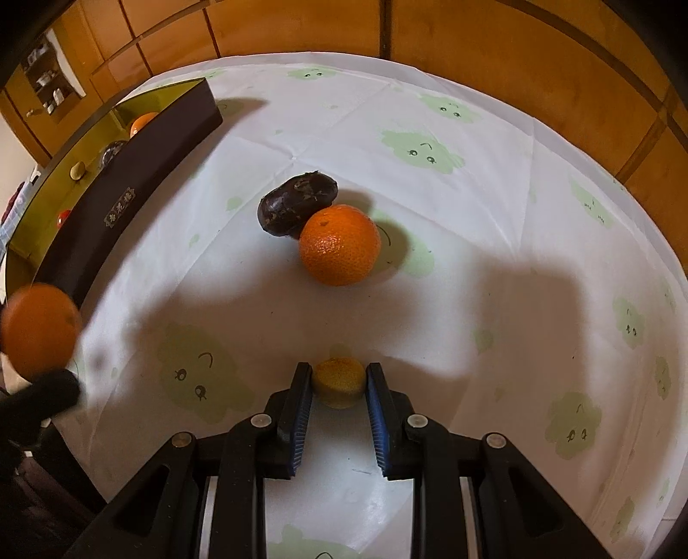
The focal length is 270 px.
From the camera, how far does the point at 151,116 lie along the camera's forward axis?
16.1 cm

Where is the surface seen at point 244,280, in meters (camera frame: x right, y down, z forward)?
(-0.053, -0.011, 0.141)

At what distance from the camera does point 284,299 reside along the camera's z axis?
137 millimetres

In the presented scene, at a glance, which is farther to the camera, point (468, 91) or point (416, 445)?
point (468, 91)

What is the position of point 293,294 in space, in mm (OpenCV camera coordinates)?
(-24, -3, 138)

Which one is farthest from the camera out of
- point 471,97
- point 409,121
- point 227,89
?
point 227,89

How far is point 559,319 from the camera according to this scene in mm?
127

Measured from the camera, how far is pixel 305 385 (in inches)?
3.98

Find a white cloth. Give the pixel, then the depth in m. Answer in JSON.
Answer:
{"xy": [495, 258], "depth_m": 0.143}

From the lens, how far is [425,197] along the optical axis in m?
0.160

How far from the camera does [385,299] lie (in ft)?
0.447

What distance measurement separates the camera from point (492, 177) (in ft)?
0.547

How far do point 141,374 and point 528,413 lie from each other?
0.740 feet

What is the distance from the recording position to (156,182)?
17.0cm

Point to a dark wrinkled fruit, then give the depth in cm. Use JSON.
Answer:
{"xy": [297, 207], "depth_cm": 12.3}

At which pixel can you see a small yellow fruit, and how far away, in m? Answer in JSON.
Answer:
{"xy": [339, 383], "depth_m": 0.107}

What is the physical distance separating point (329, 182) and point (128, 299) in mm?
152

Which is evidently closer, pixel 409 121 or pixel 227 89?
pixel 409 121

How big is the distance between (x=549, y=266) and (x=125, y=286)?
0.979 ft

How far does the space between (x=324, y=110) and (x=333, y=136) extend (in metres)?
0.048
